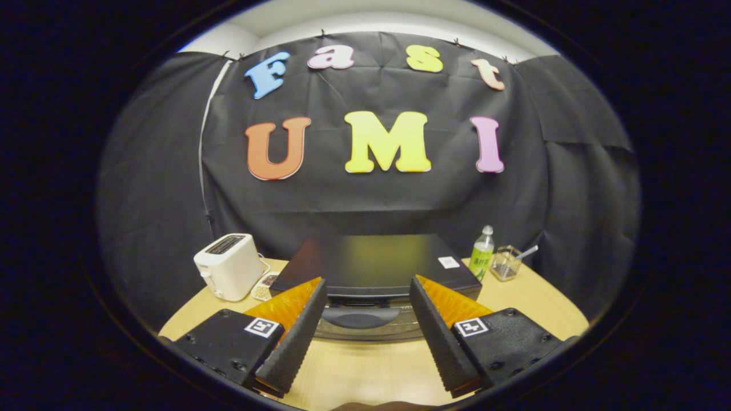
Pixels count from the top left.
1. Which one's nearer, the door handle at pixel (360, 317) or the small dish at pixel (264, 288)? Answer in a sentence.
It's the door handle.
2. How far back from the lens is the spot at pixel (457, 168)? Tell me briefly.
Estimated at 67.9 centimeters.
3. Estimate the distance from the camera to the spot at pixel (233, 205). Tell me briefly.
Close to 66.7 centimeters.
